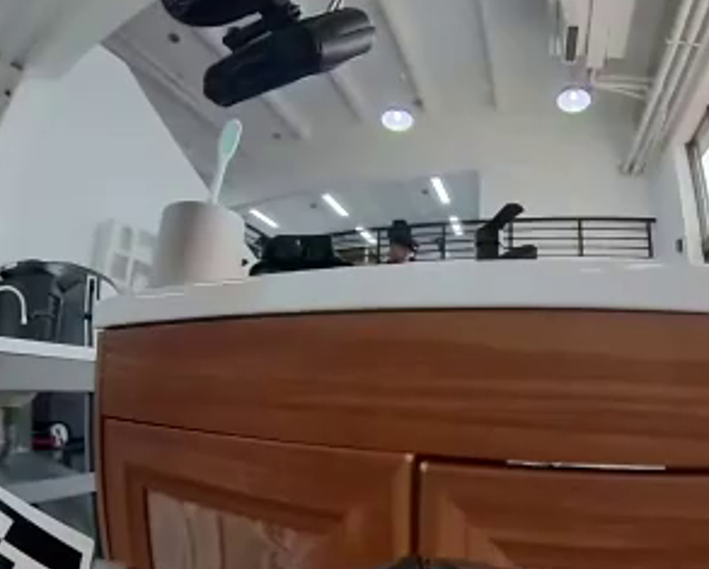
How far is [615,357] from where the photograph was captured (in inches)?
5.54

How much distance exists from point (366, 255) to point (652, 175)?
19.654 feet

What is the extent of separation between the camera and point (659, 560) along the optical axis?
0.334 ft

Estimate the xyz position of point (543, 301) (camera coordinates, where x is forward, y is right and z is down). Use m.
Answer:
(0.163, 0.091, 0.005)

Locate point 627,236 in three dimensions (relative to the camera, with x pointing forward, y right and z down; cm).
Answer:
(571.7, 493.4, -114.8)

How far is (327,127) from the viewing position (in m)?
9.01

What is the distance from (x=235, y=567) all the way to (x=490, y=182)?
25.511ft

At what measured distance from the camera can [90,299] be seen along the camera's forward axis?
224.6 centimetres

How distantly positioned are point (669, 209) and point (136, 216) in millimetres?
7638

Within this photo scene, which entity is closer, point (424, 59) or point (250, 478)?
point (250, 478)

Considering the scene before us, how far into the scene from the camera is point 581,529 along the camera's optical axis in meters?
0.12

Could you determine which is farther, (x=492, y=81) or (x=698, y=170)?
(x=492, y=81)

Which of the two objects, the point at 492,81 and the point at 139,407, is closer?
the point at 139,407

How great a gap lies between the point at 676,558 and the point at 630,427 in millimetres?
74

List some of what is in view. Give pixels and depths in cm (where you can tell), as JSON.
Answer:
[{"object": "white cup", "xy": [199, 245], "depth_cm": 35.0}, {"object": "toothbrush", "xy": [228, 148]}, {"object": "table", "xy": [6, 361]}]

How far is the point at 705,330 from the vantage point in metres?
0.12

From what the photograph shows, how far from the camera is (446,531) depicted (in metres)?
0.15

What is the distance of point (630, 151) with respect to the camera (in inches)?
223.03
